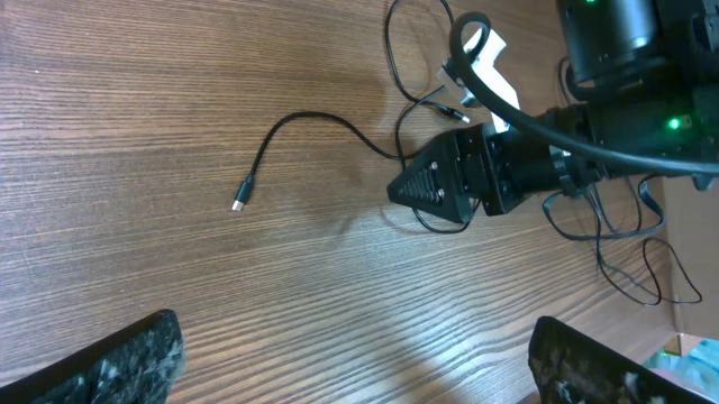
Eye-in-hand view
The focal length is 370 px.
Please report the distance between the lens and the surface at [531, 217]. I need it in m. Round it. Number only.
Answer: 0.47
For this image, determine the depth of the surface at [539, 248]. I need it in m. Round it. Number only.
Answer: 0.48
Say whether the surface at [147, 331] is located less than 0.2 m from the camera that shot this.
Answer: yep
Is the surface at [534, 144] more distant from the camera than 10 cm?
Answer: yep
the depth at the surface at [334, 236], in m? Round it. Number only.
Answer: 0.32
